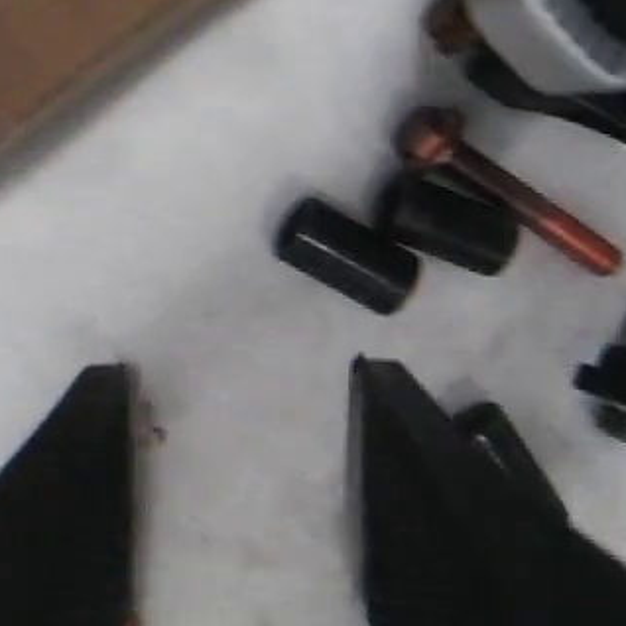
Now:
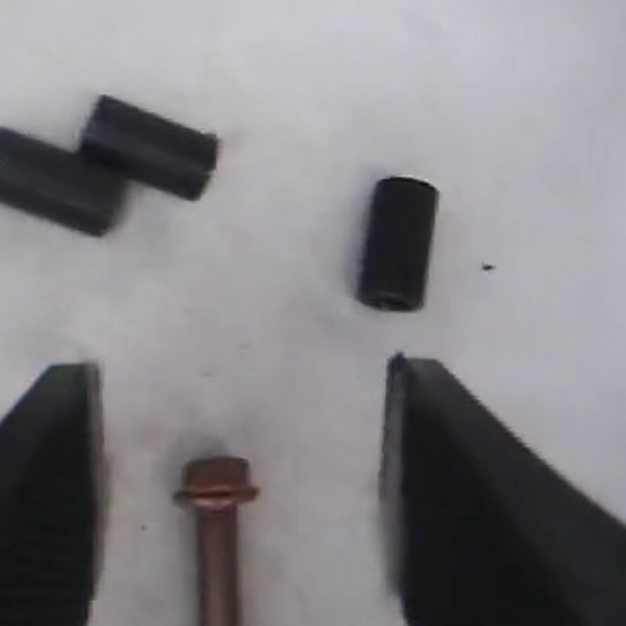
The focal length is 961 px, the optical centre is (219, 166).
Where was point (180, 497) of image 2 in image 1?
hidden
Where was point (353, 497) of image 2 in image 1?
hidden
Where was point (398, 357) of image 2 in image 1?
on the gripper
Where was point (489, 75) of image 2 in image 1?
out of view
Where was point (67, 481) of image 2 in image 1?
on the gripper
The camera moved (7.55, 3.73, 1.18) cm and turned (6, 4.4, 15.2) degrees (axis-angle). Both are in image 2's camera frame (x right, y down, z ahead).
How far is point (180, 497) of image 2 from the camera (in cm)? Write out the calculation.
Match in image 1: hidden, so can't triangulate
Estimated depth ≈ 22.0 cm
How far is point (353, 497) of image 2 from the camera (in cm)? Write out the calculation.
Match in image 1: hidden, so can't triangulate
Estimated depth ≈ 24.6 cm
